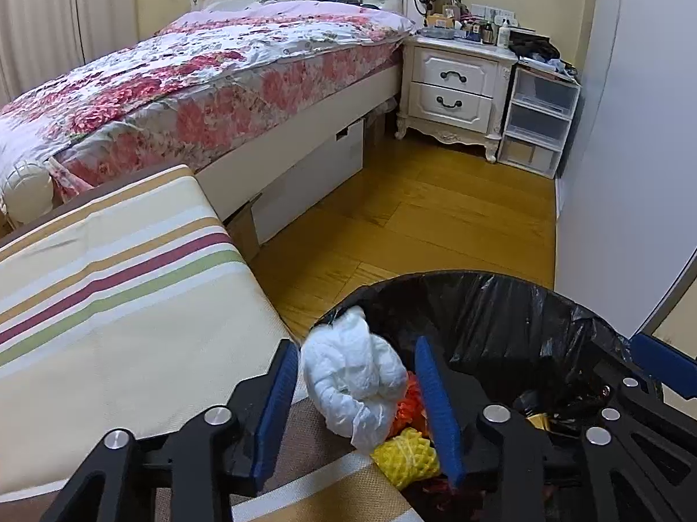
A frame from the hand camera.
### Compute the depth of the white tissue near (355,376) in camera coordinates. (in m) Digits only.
0.110

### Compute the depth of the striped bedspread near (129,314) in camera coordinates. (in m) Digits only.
0.162

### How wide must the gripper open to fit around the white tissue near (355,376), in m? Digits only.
0.034

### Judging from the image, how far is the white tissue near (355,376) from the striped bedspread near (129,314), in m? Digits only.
0.134

